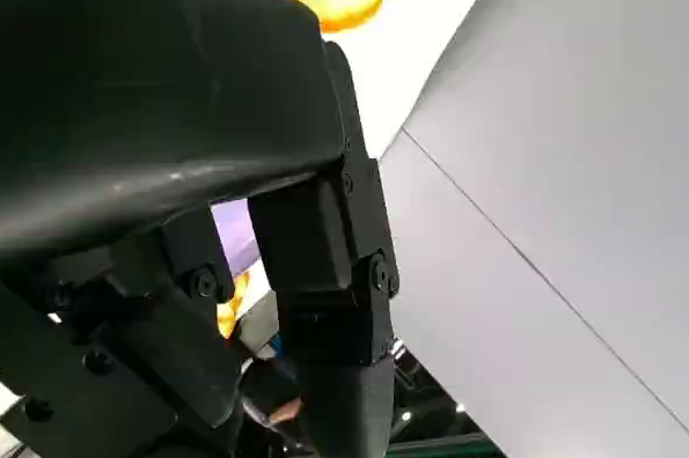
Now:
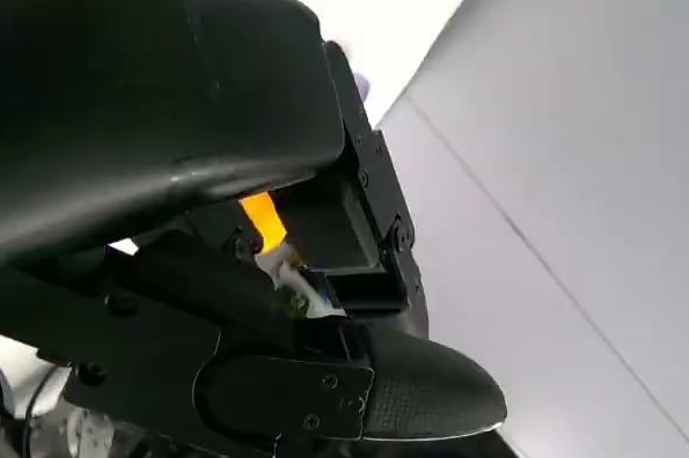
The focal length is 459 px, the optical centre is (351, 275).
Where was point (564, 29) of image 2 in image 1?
[560, 53]
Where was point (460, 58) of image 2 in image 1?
[456, 89]
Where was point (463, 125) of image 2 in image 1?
[465, 156]
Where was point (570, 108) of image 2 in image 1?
[574, 131]
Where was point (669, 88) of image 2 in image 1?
[677, 104]
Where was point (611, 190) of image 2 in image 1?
[626, 213]
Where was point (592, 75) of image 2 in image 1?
[594, 97]
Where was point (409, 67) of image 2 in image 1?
[405, 102]
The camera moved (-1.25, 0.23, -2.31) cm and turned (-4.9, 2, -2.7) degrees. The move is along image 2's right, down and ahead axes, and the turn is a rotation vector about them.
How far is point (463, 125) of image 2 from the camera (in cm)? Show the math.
Match in image 1: (465, 156)
Lens distortion: small
With the camera's turn undone = (465, 156) rotated by (4.9, -2, 2.7) degrees = (457, 120)
Shift in x = 457 - 463 = -6 px, too small to triangulate
Estimated depth ≈ 55.7 cm
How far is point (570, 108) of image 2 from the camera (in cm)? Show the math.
Match in image 1: (574, 131)
Lens distortion: small
With the camera's turn undone = (574, 131) rotated by (4.9, -2, 2.7) degrees = (568, 100)
Shift in y = 100 - 108 = -8 px, too small to triangulate
Estimated depth ≈ 46.5 cm
